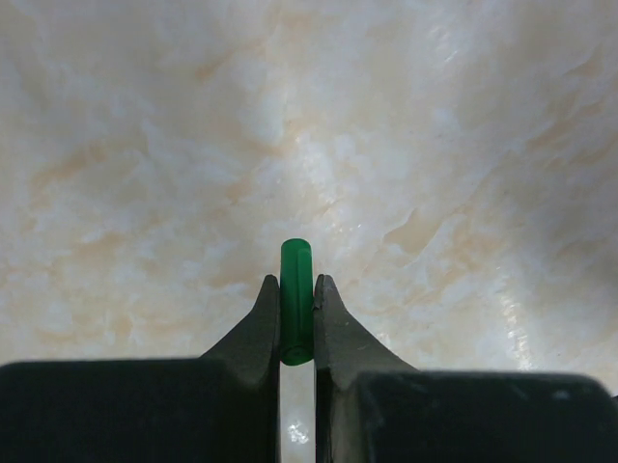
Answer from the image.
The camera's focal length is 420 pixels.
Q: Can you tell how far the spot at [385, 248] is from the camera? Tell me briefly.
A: Maybe 29.1 centimetres.
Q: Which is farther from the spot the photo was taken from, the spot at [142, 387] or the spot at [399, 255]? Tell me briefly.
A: Probably the spot at [399, 255].
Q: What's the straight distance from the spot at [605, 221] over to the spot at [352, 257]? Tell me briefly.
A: Straight line: 19.1 centimetres.
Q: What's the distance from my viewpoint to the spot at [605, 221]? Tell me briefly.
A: I'd estimate 30.8 centimetres.
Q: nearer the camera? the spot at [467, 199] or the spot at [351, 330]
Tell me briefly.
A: The spot at [351, 330].
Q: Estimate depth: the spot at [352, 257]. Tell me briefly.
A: 29.0 centimetres.
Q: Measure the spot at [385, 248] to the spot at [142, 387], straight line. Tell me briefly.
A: About 26.6 centimetres apart.
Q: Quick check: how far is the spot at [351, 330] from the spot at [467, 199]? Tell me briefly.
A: Just about 21.9 centimetres.
